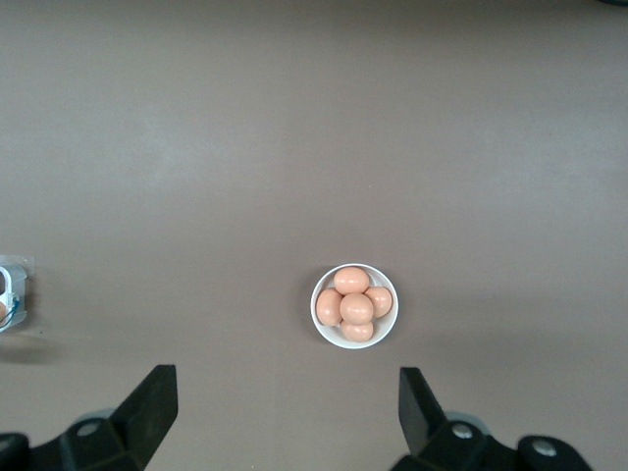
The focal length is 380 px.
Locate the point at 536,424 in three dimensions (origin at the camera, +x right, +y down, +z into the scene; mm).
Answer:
(334, 285, 571)

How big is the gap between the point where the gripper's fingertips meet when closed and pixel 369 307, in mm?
333

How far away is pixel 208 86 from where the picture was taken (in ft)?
1.784

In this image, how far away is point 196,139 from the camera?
55.0 cm

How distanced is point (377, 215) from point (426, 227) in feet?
0.241

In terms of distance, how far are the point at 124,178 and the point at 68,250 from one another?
0.464 ft

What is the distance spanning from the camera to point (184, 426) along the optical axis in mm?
586

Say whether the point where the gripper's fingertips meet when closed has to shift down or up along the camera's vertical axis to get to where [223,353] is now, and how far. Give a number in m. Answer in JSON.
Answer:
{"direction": "down", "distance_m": 0.117}

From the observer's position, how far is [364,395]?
1.885 ft

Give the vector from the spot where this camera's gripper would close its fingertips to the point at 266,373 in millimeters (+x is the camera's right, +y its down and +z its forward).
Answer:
(-65, 147, 412)

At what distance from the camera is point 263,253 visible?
1.842 ft

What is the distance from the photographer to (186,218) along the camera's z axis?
0.560m

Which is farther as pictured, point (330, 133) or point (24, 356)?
point (24, 356)

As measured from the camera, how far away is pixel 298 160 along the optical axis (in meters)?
0.549

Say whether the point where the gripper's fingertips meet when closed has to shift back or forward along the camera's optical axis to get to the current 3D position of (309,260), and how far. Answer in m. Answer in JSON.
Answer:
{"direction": "forward", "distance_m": 0.396}

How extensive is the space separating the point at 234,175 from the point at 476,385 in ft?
1.570

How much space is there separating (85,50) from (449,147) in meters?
0.544

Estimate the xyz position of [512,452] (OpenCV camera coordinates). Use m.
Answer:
(0.053, 0.058, 0.101)

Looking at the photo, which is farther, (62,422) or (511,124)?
(62,422)

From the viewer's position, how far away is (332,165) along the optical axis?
1.800 feet

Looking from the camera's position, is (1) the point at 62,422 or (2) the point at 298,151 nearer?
(2) the point at 298,151

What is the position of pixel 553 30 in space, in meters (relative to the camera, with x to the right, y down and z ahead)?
(0.332, -0.289, 0.526)

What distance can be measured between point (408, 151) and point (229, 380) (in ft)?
1.424

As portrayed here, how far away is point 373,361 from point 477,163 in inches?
12.93

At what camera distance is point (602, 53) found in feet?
1.730
